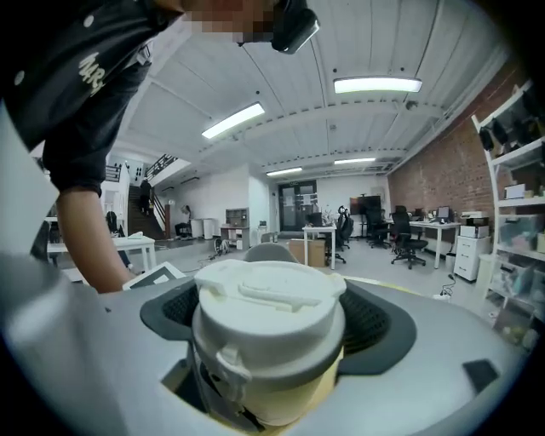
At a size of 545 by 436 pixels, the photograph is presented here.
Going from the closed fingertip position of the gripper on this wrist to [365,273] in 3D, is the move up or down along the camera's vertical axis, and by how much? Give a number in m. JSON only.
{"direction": "down", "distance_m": 0.953}

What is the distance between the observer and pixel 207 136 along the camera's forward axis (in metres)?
2.07

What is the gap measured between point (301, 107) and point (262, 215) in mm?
3567

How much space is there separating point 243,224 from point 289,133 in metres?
2.95

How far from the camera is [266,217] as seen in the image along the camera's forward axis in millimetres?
5010

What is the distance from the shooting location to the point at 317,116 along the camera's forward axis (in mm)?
1981

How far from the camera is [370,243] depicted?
3494 millimetres

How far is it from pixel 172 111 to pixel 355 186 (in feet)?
19.49

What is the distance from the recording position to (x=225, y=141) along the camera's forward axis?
2.85 metres

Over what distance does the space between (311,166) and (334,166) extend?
0.84 meters

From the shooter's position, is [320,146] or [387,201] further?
[387,201]

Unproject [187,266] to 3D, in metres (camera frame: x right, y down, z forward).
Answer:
(-1.880, 1.167, 2.529)

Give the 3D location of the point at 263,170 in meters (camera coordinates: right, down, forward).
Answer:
(-0.259, -1.715, 4.734)

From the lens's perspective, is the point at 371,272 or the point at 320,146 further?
the point at 320,146

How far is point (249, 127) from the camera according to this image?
2.46 meters

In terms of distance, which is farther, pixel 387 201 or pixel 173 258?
pixel 387 201

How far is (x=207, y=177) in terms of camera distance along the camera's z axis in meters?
4.80

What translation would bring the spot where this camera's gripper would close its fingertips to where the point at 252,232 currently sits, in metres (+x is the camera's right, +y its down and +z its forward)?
(-0.583, 0.511, 4.083)

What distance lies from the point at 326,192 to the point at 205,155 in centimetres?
446.1

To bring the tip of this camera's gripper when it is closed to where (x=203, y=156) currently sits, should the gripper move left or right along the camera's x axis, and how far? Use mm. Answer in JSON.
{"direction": "left", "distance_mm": 1883}

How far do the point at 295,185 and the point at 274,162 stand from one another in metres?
1.52

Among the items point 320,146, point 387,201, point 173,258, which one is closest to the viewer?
point 173,258

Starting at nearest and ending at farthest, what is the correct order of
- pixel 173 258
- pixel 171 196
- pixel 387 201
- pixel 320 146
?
pixel 173 258 < pixel 320 146 < pixel 387 201 < pixel 171 196

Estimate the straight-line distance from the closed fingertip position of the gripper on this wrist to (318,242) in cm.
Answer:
247.5

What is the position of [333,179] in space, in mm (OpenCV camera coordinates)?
(2553, -1483, 4811)

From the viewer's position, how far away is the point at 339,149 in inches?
132.99

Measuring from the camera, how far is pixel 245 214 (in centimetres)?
410.7
